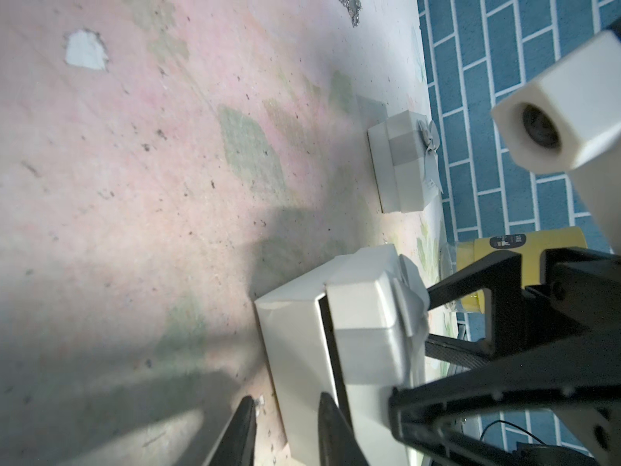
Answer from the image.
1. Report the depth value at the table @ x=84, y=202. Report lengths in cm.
Approx. 6.4 cm.
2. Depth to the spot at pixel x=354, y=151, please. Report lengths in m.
Approx. 0.210 m.
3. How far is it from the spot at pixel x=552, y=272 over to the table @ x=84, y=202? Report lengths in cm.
Approx. 19.9 cm.
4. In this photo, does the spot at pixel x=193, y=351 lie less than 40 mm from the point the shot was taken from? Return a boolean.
False
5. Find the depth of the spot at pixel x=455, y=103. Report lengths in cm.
Approx. 53.6 cm.
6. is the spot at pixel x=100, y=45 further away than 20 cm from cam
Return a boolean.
False
